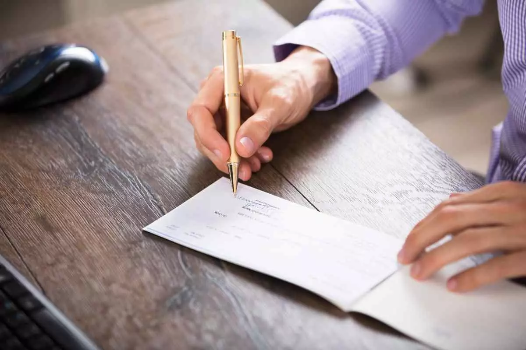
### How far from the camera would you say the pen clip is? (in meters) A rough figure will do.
0.68 m.

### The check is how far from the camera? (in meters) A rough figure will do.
0.60 m.

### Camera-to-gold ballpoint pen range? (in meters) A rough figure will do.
0.66 m.

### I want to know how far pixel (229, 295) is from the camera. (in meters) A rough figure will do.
0.57 m.

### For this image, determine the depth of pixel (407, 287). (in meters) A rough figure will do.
0.57 m.

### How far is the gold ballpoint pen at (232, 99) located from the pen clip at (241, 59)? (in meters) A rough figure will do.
0.04 m.

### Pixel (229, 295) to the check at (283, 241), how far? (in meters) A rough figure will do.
0.06 m.

